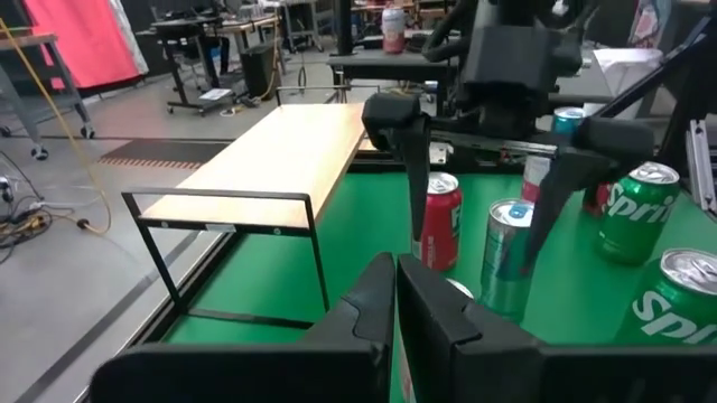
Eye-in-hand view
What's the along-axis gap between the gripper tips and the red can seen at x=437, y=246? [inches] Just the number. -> 12.6
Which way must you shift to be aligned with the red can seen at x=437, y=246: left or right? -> right
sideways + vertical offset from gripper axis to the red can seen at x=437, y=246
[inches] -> 3.4 to the right, 6.0 down
